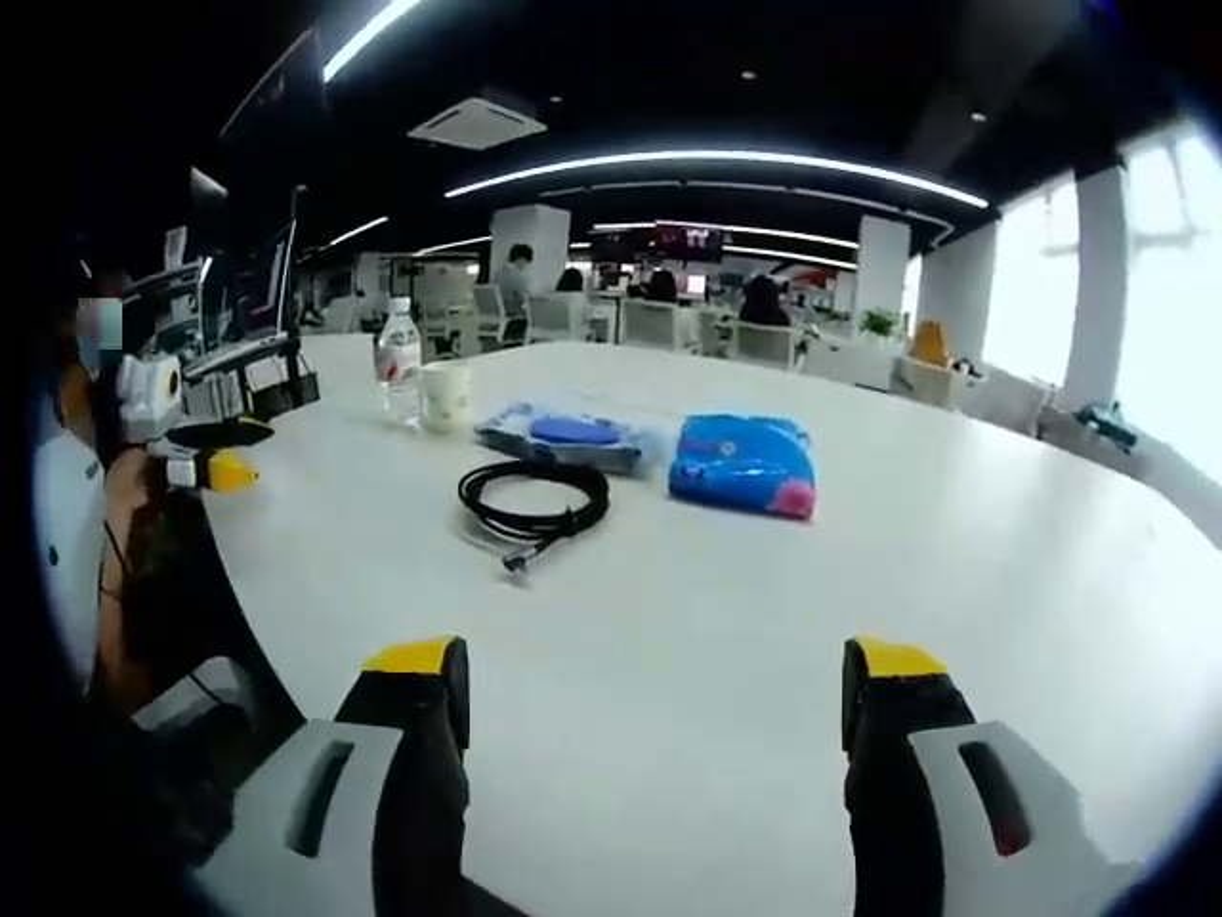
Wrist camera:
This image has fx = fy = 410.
[request] To reach the paper cup starting at the blue tissue pack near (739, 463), which would be the wrong way to move in the image, left or right?
[reply] right
[request] Measured horizontally, which is nearer the left border of the photo: the blue tissue pack or the plastic bottle near (396, 354)?
[reply] the plastic bottle
